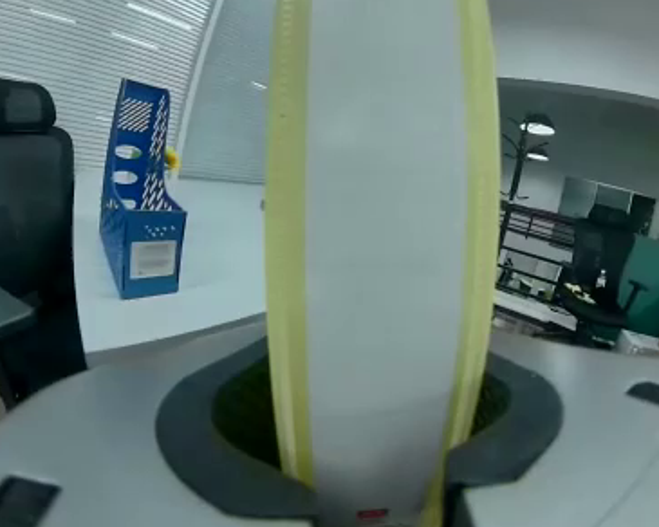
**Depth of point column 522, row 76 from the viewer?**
Point column 522, row 76 sits about 1.794 metres away.

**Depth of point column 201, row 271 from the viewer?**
Point column 201, row 271 sits about 0.471 metres away.

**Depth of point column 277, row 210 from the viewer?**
Point column 277, row 210 sits about 0.061 metres away.

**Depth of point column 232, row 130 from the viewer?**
Point column 232, row 130 sits about 1.219 metres away.

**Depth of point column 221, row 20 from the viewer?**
Point column 221, row 20 sits about 0.891 metres away.

